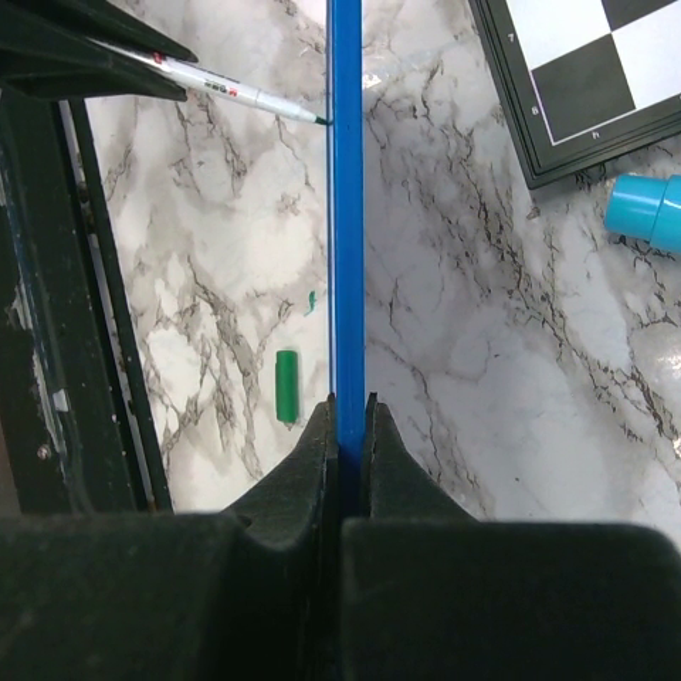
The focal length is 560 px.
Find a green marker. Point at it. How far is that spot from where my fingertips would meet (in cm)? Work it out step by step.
Where the fingertips would meet: pixel (358, 417), depth: about 14.9 cm
Green marker: pixel (287, 358), depth: about 32.9 cm
Forward = object depth - fingertip depth = 32.9 - 14.9 = 18.0 cm
Right of the fingertips: about -4.9 cm
Down from the fingertips: about -1.1 cm
Distance = sqrt(forward^2 + right^2 + down^2) = sqrt(18.0^2 + (-4.9)^2 + (-1.1)^2) = 18.7 cm
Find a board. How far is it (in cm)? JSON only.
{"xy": [599, 78], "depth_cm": 23.9}
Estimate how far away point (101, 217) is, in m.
0.39
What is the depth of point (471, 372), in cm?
29.1
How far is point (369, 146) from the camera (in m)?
0.30
